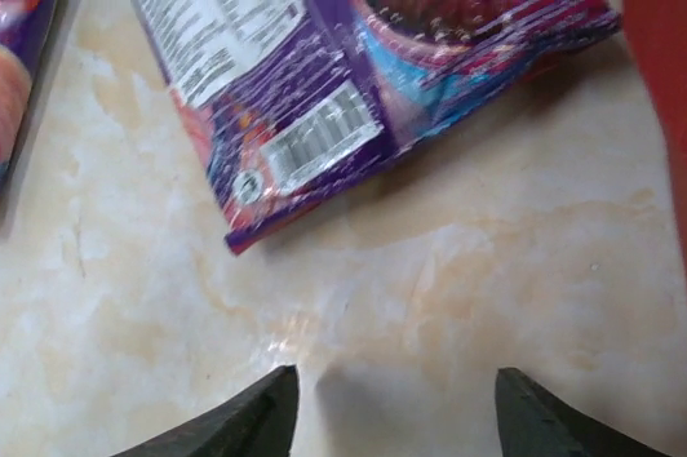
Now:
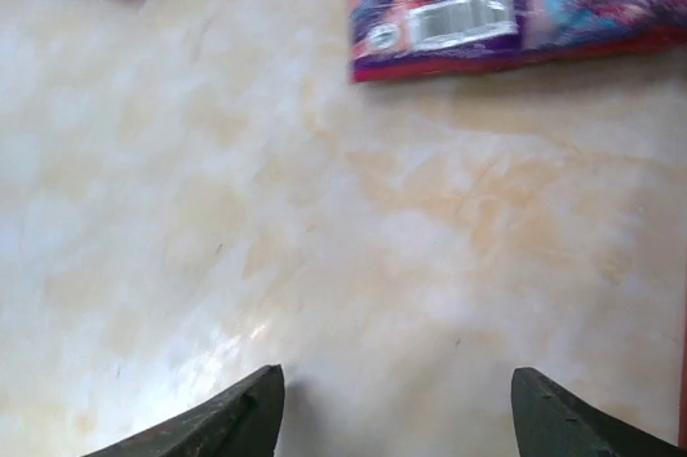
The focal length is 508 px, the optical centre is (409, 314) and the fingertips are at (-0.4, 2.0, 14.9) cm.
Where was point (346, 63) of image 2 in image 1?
[224, 236]
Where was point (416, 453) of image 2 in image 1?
out of view
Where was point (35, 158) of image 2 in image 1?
out of view
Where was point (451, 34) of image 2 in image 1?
[315, 159]
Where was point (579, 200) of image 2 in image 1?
[523, 285]
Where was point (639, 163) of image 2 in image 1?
[578, 211]
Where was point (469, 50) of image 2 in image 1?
[342, 173]
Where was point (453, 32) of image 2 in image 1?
[317, 156]
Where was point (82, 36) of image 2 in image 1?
out of view
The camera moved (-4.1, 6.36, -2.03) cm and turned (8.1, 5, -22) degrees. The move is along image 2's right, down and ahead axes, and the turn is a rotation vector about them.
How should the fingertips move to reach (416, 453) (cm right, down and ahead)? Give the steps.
Same point in image 1: out of view, so can't triangulate
Estimated depth ≈ 15.0 cm
Right of the camera = (x − centre x) × depth / focal length = (416 − 409) × 15.0 / 508 = 0.2 cm
Down from the camera = (y − centre y) × depth / focal length = (453 − 314) × 15.0 / 508 = 4.1 cm
Offset = (right, down, depth) − fingertips = (0.2, 4.1, 15.0) − (-0.4, 2.0, 14.9) = (0.6, 2.1, 0.1) cm
Between the fingers? maybe
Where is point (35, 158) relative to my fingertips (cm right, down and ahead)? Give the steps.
Same point in image 1: out of view, so can't triangulate
Estimated depth ≈ 18.2 cm
Right of the camera ≈ -13.6 cm
Down from the camera ≈ -5.7 cm
Offset = (right, down, depth) − fingertips = (-13.6, -5.7, 18.2) − (-0.4, 2.0, 14.9) = (-13.2, -7.7, 3.3) cm
Between the fingers? no
